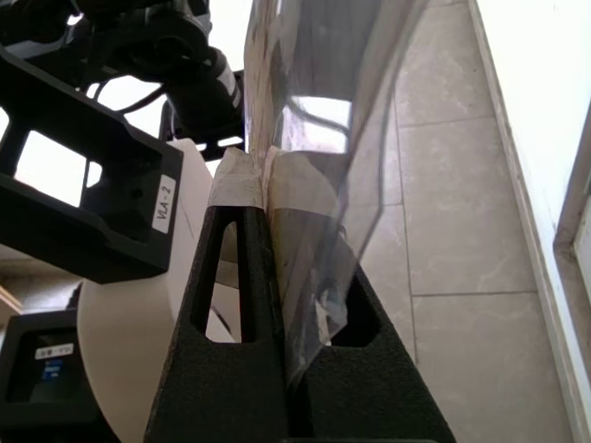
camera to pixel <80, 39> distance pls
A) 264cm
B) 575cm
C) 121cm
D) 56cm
D) 56cm
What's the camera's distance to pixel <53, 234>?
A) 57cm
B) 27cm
B) 27cm
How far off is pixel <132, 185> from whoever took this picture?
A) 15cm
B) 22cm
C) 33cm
C) 33cm
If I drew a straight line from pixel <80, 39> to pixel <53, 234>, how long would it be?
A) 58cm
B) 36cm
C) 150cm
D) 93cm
B) 36cm
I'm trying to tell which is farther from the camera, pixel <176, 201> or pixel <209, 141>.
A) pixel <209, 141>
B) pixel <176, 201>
A) pixel <209, 141>
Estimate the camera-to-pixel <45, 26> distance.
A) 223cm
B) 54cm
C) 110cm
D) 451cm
B) 54cm
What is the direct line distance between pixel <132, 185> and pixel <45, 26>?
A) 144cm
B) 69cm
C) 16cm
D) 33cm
D) 33cm
